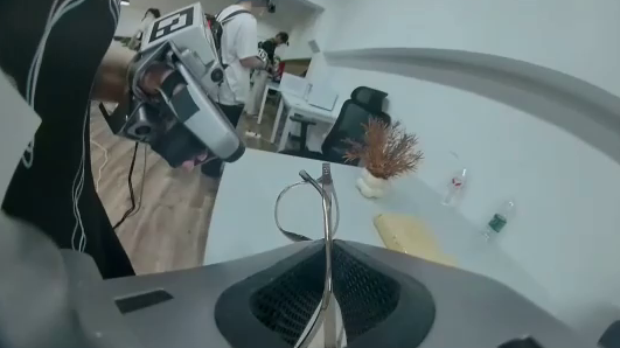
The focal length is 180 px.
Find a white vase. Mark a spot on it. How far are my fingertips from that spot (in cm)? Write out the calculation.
Where the fingertips would meet: at (320, 239), depth: about 10.7 cm
White vase: at (371, 186), depth: about 57.0 cm
Forward = object depth - fingertip depth = 57.0 - 10.7 = 46.3 cm
Right of the fingertips: about 14.1 cm
Down from the fingertips: about 4.6 cm
Straight-line distance = sqrt(forward^2 + right^2 + down^2) = sqrt(46.3^2 + 14.1^2 + 4.6^2) = 48.6 cm
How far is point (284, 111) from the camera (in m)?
2.349
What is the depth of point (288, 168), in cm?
57.7
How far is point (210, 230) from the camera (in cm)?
27.0
